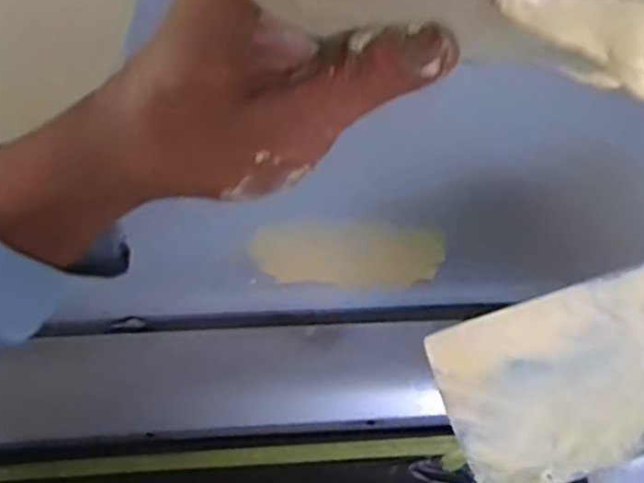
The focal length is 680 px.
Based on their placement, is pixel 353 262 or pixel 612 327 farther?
pixel 353 262

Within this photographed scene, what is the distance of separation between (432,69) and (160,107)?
0.08 m

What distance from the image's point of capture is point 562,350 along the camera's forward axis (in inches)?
12.13

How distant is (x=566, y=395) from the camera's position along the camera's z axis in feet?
1.01

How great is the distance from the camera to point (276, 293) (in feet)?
1.61

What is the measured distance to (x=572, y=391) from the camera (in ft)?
1.01

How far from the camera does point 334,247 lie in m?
0.48

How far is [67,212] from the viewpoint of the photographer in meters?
0.24

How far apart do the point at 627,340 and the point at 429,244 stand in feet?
0.61

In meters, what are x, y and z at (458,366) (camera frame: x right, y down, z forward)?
(0.065, 0.060, 0.315)

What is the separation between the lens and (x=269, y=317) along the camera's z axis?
497mm

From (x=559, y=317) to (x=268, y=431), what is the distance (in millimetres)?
247

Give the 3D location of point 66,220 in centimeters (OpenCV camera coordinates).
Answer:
(-8.3, -0.7, 24.8)

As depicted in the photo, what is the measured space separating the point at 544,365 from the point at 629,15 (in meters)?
0.20

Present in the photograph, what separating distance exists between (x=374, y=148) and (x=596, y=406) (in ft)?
0.76

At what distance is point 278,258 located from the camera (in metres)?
0.49

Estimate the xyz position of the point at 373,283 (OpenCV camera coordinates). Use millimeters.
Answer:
(37, 30, 478)

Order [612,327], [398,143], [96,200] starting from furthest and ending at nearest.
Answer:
[398,143]
[612,327]
[96,200]

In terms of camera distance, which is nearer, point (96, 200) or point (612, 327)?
point (96, 200)

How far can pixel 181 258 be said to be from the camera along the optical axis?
19.76 inches

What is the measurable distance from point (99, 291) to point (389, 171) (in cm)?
21.6

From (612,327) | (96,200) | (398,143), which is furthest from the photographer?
(398,143)
